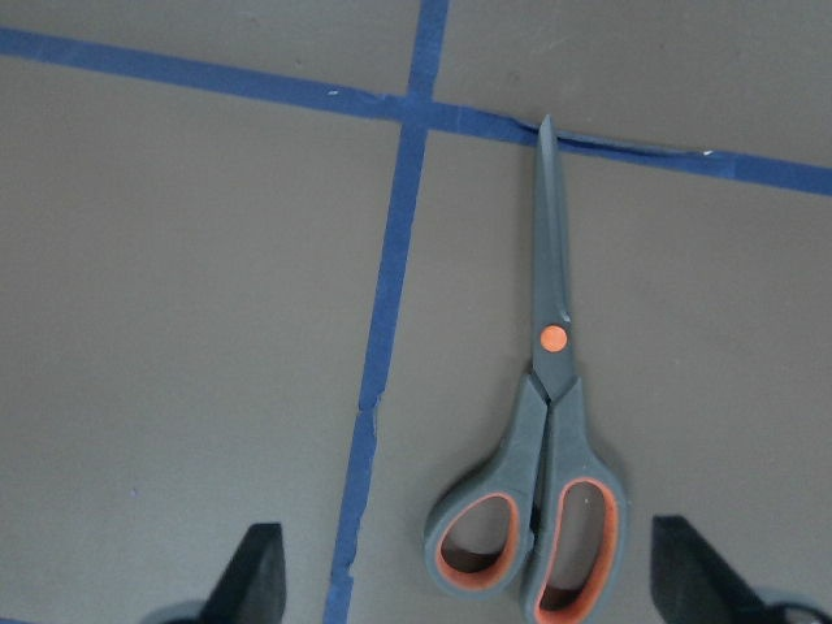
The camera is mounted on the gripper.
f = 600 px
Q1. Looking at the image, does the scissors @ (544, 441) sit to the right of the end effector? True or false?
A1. True

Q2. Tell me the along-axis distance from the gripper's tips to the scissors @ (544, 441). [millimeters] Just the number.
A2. 78

